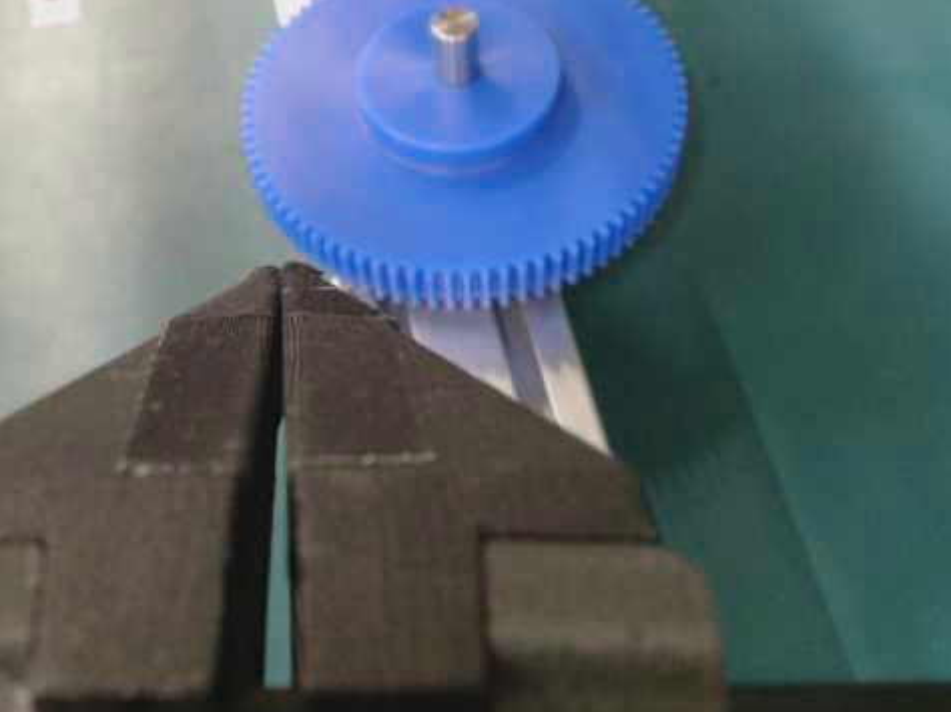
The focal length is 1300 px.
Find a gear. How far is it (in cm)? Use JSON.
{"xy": [464, 121], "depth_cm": 32.2}
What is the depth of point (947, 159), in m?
0.38
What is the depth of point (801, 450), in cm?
33.7
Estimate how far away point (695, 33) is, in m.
0.42
